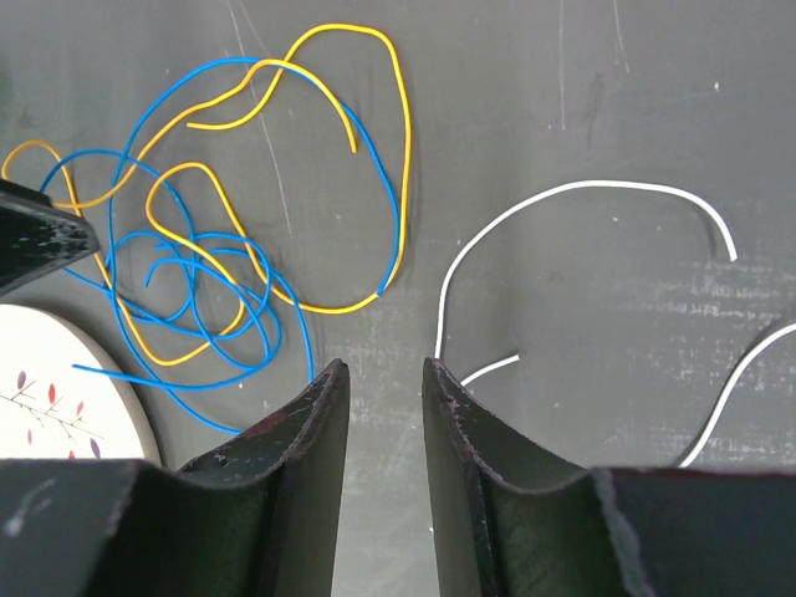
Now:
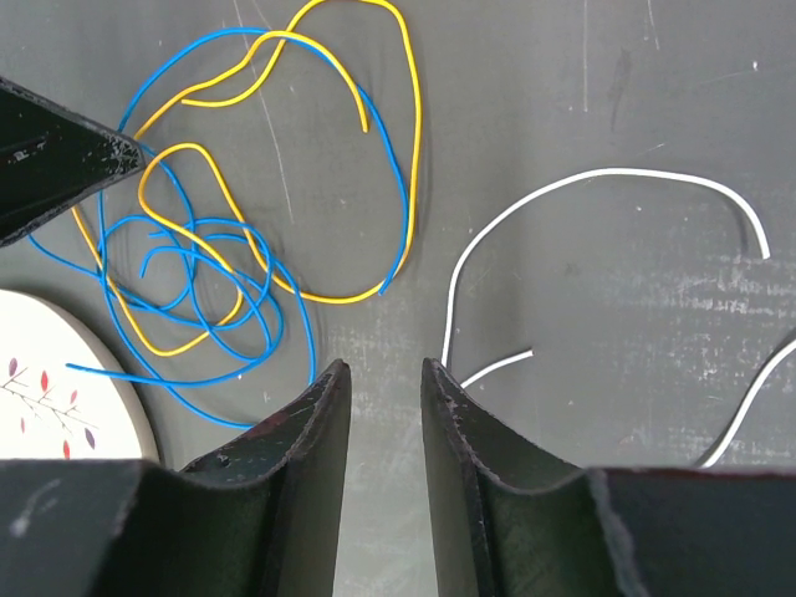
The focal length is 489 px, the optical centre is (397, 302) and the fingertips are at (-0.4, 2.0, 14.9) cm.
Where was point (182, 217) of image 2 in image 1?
[185, 231]
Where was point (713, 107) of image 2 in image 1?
[680, 124]
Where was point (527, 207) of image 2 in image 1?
[511, 218]
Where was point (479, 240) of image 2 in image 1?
[467, 251]
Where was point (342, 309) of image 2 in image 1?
[339, 318]
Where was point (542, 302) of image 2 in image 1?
[528, 309]
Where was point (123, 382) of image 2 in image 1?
[124, 384]
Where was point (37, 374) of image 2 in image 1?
[45, 387]
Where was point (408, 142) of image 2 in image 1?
[399, 159]
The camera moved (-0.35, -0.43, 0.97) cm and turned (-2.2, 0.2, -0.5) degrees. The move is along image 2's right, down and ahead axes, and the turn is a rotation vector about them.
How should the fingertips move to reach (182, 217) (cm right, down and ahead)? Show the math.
Match in image 1: (185, 231)
Lens distortion: small
Without the rotation = (185, 231) rotated by (2.2, -0.2, 0.5) degrees = (182, 210)
Shift in y = 210 - 217 = -7 px, too small to triangulate
Estimated depth: about 23.2 cm
Right of the camera = (x - centre x) * depth / focal length = (182 - 397) * 23.2 / 489 = -10.2 cm
Down from the camera = (y - centre y) * depth / focal length = (217 - 302) * 23.2 / 489 = -4.0 cm
From the fingertips = (right, down, depth) - fingertips = (-10.2, -4.0, 23.2) - (-0.4, 2.0, 14.9) = (-9.8, -6.0, 8.3) cm
If I closed now, would that point be between the fingertips? no
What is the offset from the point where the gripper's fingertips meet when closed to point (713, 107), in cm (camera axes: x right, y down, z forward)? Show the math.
Match in image 1: (680, 124)
Lens distortion: small
Without the rotation = (680, 124) rotated by (2.2, -0.2, 0.5) degrees = (684, 105)
Shift in x = 684 - 713 = -29 px
Pixels from centre = 684 - 397 = 287 px
Depth = (focal length * move right - pixels from centre * move ahead) / shift = (489 * (-0.35) - 287 * 0.97) / (-29) = (-171.15 - 278.39) / (-29) = -449.54 / (-29) = 15.5 cm
Right of the camera: about 10.2 cm
Down from the camera: about -6.3 cm
From the fingertips = (right, down, depth) - fingertips = (10.2, -6.3, 15.5) - (-0.4, 2.0, 14.9) = (10.6, -8.3, 0.6) cm
If I closed now, would that point be between the fingertips? no
